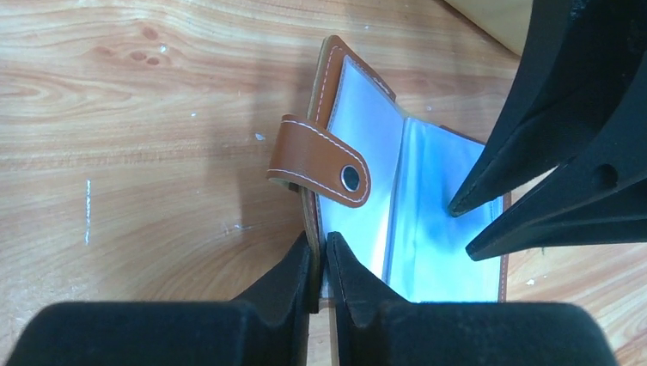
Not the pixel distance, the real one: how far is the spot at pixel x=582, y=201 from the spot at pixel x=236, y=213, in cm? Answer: Straight line: 12.8 cm.
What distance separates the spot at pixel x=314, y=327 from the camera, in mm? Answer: It's roughly 162 mm from the lens.
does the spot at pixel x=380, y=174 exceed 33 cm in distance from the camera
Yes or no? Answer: no
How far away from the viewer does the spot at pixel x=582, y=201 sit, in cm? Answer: It's 12.6 cm away.
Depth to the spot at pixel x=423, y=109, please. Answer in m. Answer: It's about 0.211 m away.
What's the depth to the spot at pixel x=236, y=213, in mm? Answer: Roughly 154 mm.
